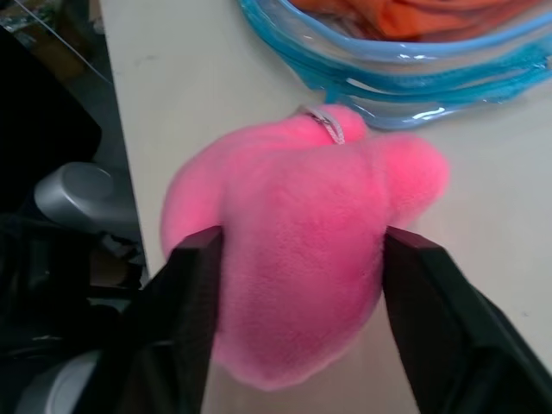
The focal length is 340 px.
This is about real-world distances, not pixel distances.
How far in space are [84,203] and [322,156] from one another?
36.4 cm

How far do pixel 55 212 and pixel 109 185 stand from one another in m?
0.06

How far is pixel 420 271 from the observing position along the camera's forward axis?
0.233 ft

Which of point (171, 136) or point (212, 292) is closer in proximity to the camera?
point (212, 292)

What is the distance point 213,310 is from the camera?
80 millimetres

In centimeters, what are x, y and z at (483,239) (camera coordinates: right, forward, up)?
(7.3, 11.7, -1.1)

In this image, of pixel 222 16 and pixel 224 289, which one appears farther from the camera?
pixel 222 16

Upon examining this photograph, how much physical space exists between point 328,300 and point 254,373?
0.03 metres

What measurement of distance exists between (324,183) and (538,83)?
0.12 metres

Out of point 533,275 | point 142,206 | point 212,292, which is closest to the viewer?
point 212,292

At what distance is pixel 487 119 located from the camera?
0.14 m

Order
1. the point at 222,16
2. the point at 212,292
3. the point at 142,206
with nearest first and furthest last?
the point at 212,292
the point at 142,206
the point at 222,16

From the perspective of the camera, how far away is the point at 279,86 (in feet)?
0.63

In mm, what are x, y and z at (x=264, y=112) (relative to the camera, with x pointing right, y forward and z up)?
(-4, 188, 52)

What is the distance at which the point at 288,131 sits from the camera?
0.12 m

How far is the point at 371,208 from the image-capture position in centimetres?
8.6

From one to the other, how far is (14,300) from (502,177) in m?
0.36

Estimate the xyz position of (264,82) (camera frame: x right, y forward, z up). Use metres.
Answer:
(-0.005, 0.199, 0.073)

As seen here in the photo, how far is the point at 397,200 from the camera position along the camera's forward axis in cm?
9.6

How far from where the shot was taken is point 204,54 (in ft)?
0.76

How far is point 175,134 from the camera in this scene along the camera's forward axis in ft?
0.67

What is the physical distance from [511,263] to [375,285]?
6.0cm

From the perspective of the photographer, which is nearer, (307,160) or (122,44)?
(307,160)
